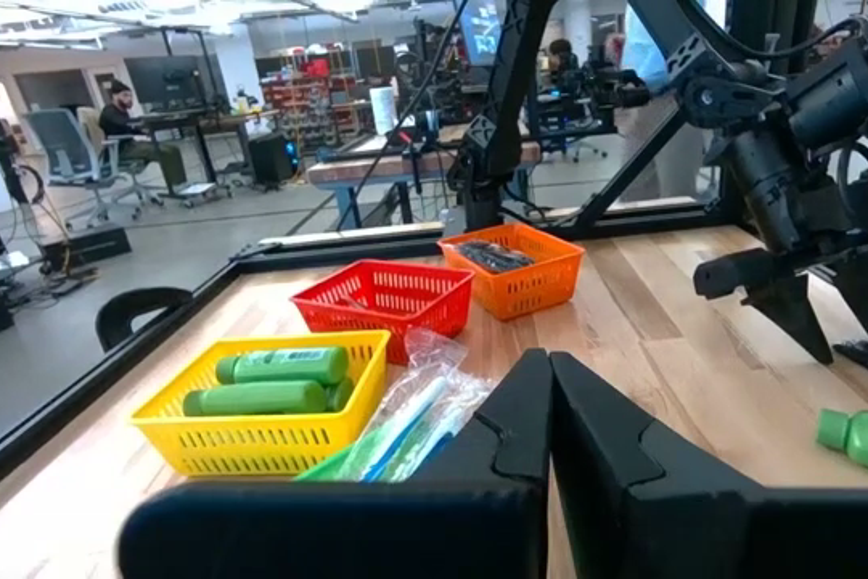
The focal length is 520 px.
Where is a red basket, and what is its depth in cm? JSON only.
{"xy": [391, 287], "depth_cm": 57.0}
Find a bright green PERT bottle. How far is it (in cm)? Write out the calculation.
Location: (298, 364)
Edge pixels: (216, 366), (348, 366)
Size in the image = 348 - 216 = 132 px
Actual size ≈ 10.3 cm
Distance = focal length · actual size / size in the image = 520 · 10.3 / 132 = 40.6 cm
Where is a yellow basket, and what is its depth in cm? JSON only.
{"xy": [219, 444], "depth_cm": 34.1}
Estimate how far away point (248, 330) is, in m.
0.57
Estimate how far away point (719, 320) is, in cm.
49.1
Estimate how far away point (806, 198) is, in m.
0.39
